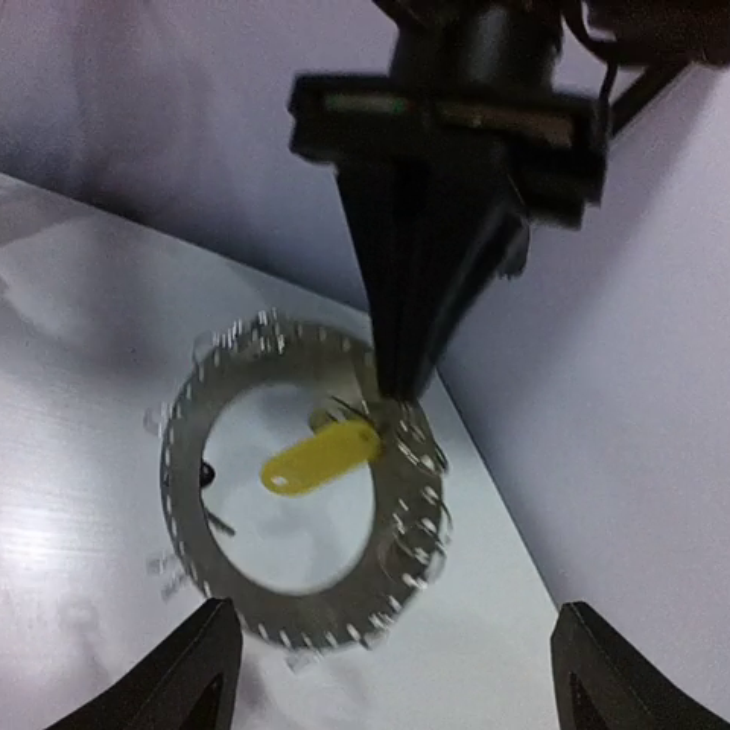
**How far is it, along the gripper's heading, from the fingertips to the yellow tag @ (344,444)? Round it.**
Looks like 3 inches.

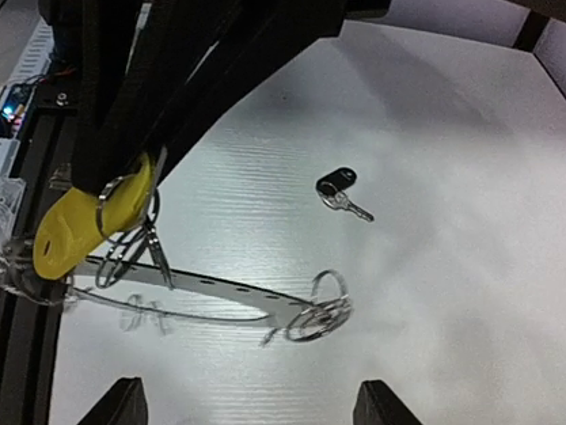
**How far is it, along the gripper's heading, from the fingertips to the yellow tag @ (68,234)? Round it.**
Looks like 1 inch.

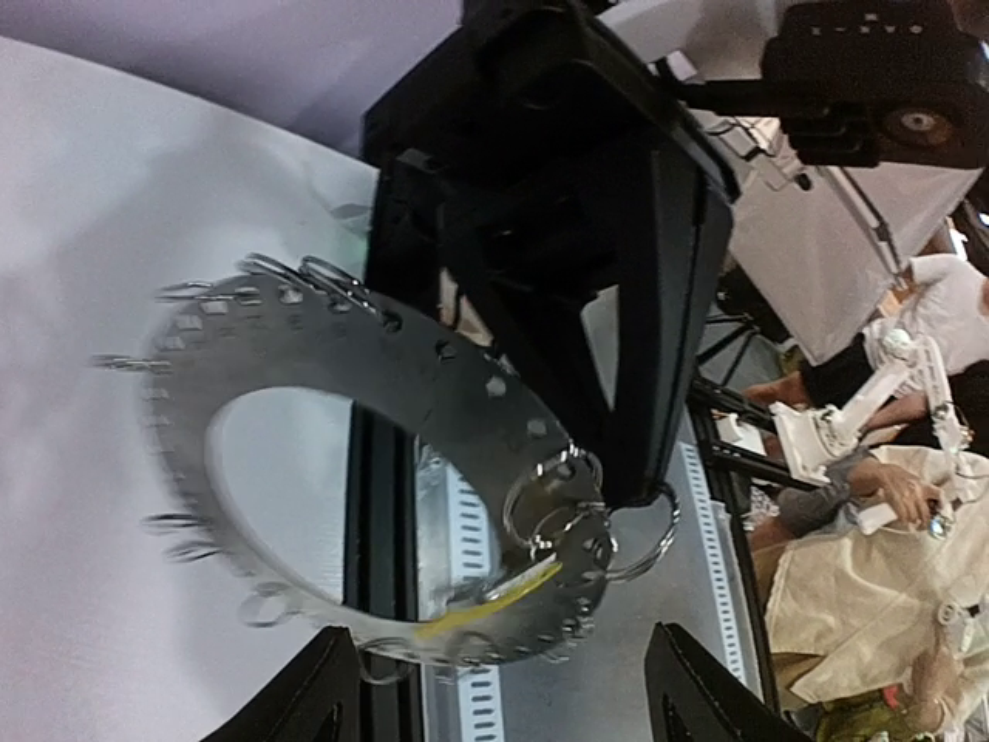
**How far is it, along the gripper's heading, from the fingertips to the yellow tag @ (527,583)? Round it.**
Looks like 1 inch.

